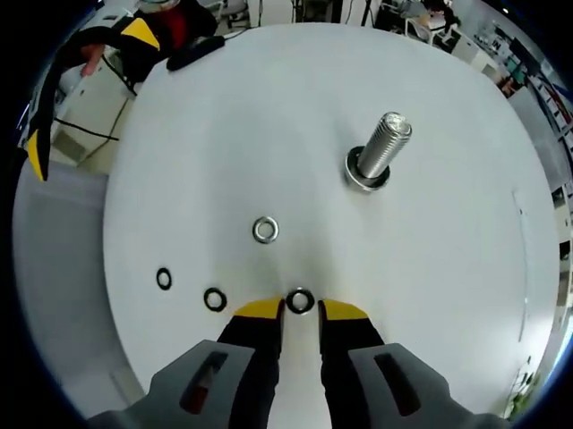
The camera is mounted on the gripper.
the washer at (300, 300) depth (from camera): 4.9 inches
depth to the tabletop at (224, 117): 6.4 inches
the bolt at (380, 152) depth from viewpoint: 3.9 inches
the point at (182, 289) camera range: 4.9 inches
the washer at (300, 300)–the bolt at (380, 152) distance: 4.3 inches
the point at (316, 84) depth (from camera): 6.8 inches
